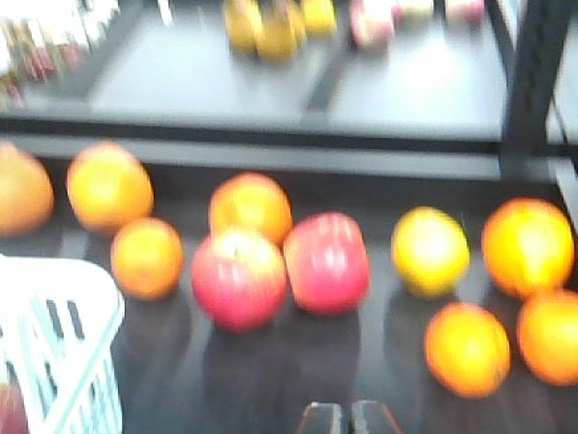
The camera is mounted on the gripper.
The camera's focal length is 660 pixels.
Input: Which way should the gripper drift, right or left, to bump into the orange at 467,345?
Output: right
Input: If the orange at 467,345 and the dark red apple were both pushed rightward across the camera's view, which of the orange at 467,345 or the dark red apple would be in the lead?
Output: the orange
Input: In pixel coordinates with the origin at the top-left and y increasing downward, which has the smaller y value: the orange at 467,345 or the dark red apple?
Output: the dark red apple
